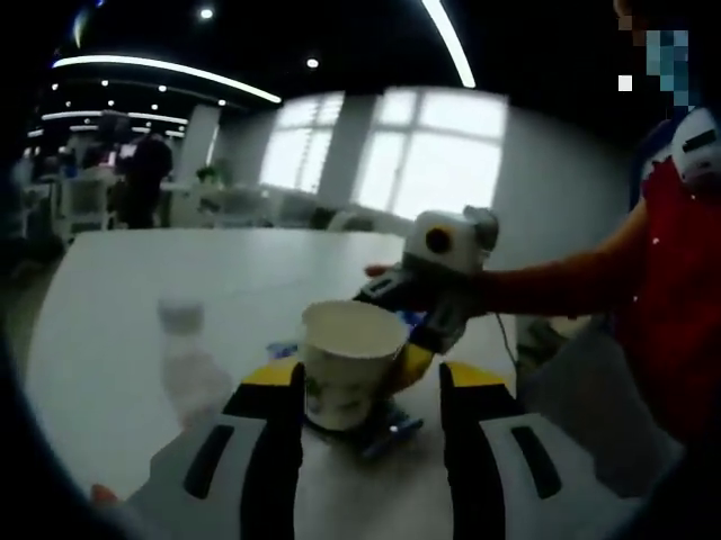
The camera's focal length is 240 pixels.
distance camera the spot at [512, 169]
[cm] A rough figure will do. Roughly 208 centimeters.
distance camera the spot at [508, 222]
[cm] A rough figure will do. Roughly 218 centimeters.
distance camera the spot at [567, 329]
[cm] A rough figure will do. Roughly 133 centimeters.
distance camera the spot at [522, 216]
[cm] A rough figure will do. Roughly 209 centimeters.
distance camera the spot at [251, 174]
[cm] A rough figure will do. Roughly 421 centimeters.
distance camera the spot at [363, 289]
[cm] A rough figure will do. Roughly 22 centimeters.
